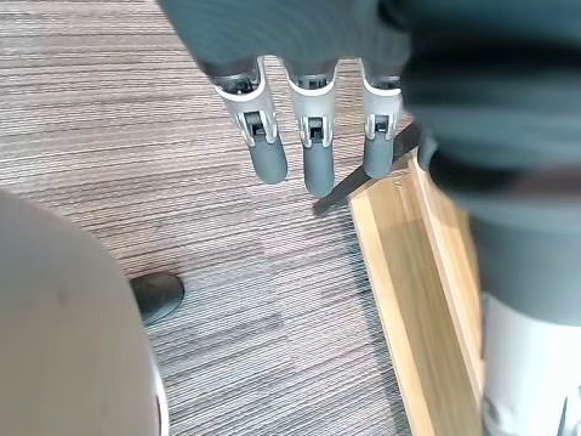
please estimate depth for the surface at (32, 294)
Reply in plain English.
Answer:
The depth is 6.1 inches.
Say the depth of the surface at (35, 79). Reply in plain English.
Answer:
I'd estimate 21.1 inches.
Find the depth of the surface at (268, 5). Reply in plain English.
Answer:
2.8 inches.
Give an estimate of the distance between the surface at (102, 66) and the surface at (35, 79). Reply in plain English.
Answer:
Best guess: 3.2 inches.
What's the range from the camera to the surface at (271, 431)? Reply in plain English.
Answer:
It's roughly 20.9 inches from the lens.
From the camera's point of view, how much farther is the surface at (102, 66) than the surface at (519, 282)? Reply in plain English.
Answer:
The gap is 19.9 inches.
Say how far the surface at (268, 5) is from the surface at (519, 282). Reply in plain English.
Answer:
About 2.6 inches.
